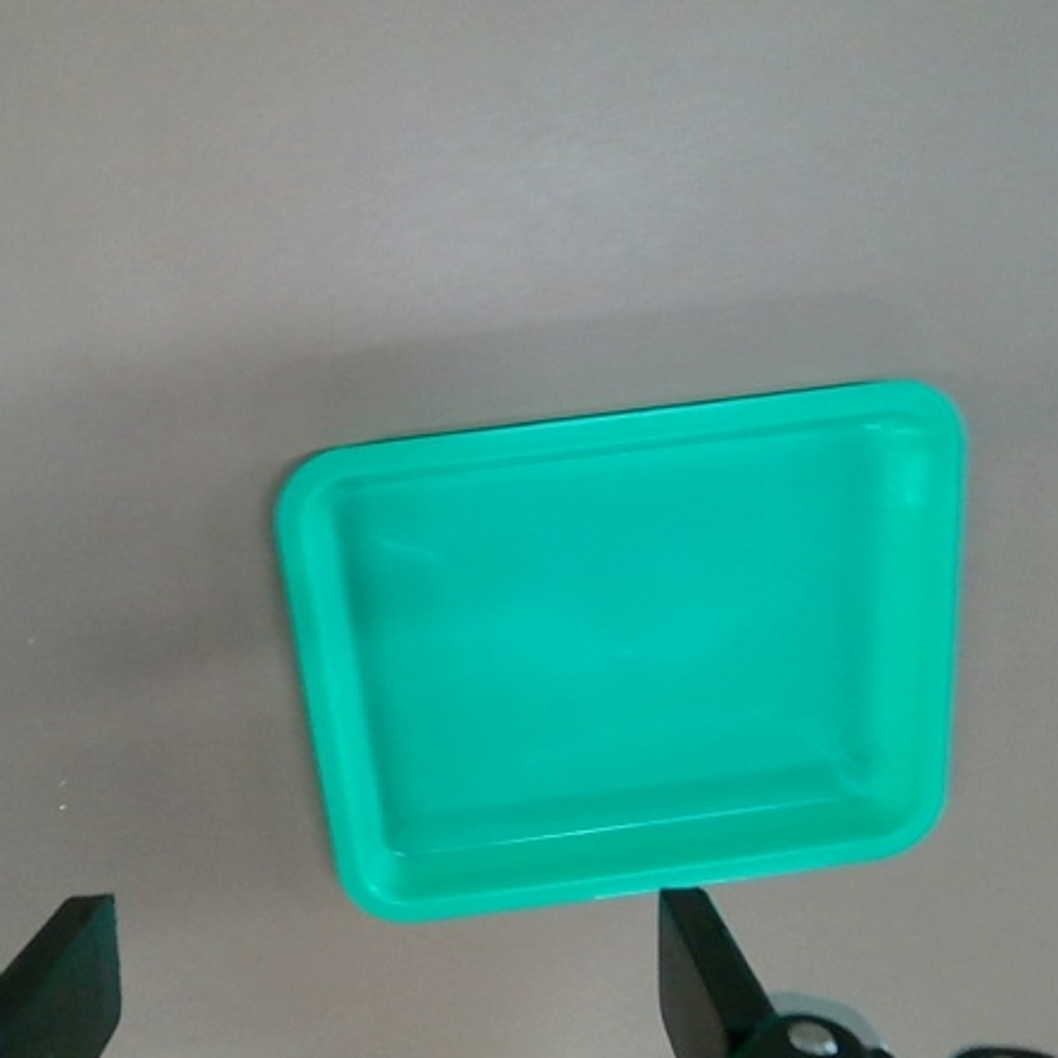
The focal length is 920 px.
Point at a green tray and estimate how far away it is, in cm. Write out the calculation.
Position in the image: (636, 651)
Edge pixels: (306, 692), (954, 613)
Span in pixels = sqrt((954 - 306)**2 + (692 - 613)**2) = 653 px
True span ~ 33.2 cm
Depth = focal length * true span / span in pixels = 920 * 33.2 / 653 = 46.8 cm
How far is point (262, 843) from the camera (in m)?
0.51
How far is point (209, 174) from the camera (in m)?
0.41
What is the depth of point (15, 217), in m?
0.41
